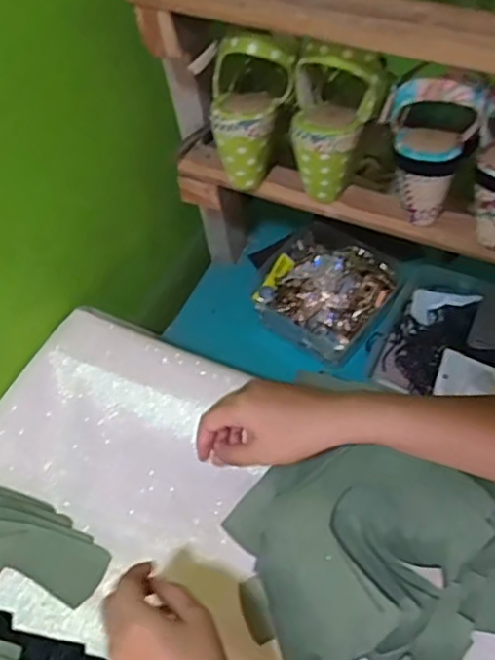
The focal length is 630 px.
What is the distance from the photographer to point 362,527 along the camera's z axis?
0.512m

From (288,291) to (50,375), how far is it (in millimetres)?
307

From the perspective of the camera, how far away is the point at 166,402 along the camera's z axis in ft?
2.130

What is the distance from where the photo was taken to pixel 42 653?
53.0 cm

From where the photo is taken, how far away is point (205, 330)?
0.855m

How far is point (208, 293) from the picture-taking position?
906mm

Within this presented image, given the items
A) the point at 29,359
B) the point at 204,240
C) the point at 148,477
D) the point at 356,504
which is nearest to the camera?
the point at 356,504

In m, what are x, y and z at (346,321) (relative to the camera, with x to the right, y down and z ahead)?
(0.125, -0.009, 0.780)

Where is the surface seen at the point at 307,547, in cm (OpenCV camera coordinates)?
(5.1, 18.2, 51.5)

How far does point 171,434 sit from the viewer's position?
0.626m

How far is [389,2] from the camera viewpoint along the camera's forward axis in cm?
46.7

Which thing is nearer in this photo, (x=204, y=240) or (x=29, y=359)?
(x=29, y=359)

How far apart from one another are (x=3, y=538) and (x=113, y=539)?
0.329 ft

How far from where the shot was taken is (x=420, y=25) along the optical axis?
45.8cm

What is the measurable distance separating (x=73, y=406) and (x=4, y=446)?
7.6cm

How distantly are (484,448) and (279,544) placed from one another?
201mm

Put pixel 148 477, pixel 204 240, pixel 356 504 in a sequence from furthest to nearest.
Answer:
pixel 204 240 → pixel 148 477 → pixel 356 504

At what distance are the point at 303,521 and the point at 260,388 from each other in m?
0.129

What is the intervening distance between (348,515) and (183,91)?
48.4 centimetres

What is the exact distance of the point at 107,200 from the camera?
2.525 ft

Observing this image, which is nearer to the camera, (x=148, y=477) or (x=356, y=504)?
(x=356, y=504)

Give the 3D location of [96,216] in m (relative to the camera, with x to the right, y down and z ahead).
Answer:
(-0.178, -0.133, 0.764)
